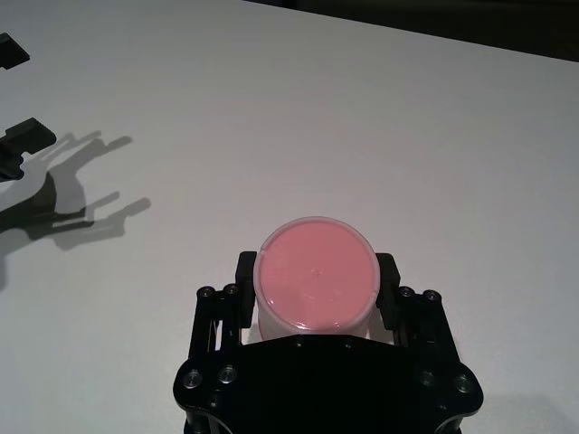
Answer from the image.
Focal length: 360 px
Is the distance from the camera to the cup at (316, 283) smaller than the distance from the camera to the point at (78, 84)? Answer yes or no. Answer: Yes.
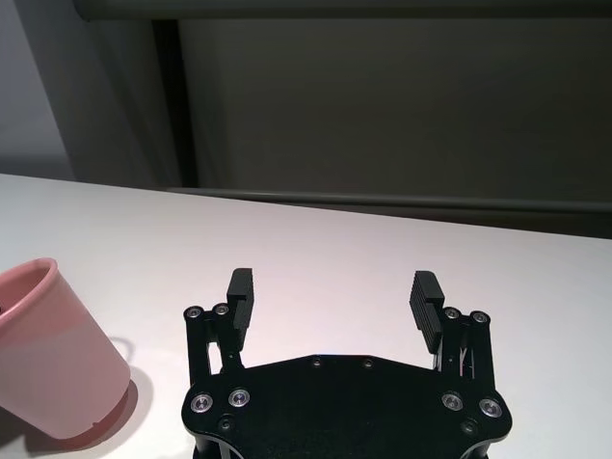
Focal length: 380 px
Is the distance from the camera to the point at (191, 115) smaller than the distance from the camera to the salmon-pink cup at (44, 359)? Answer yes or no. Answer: No.
